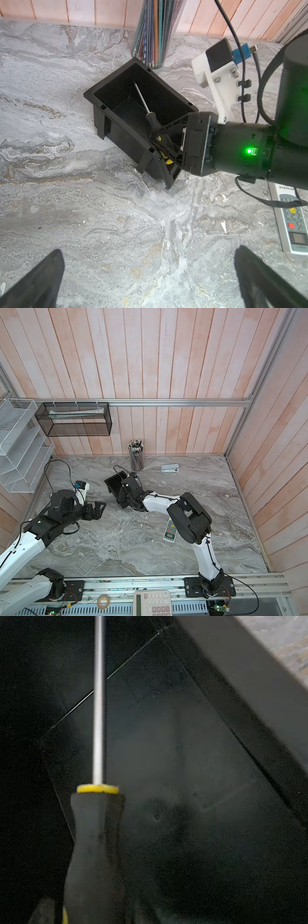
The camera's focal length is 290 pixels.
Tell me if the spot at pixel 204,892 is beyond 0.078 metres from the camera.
yep
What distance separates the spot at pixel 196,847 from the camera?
approx. 0.14 metres
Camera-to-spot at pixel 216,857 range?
approx. 0.14 metres
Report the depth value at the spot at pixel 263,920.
approx. 0.13 metres
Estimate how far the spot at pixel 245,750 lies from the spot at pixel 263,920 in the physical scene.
approx. 0.06 metres
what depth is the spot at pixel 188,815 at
approx. 0.14 metres
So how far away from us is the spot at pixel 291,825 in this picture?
approx. 0.13 metres
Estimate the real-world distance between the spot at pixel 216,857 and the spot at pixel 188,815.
approx. 0.02 metres
